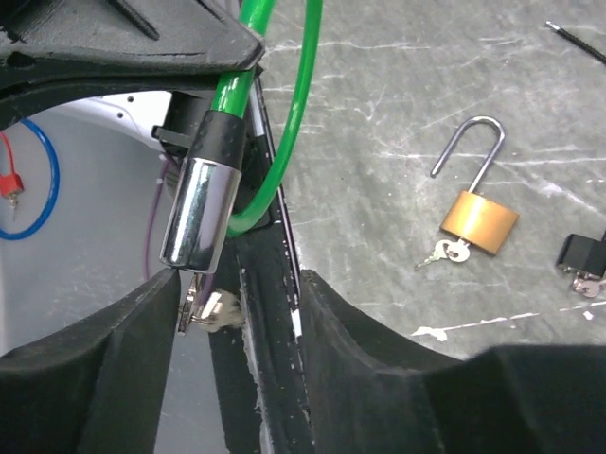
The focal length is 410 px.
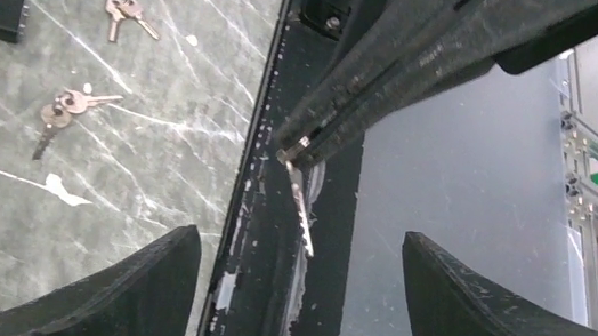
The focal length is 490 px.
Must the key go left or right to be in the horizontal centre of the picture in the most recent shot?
Right
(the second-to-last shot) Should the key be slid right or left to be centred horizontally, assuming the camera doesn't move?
Left
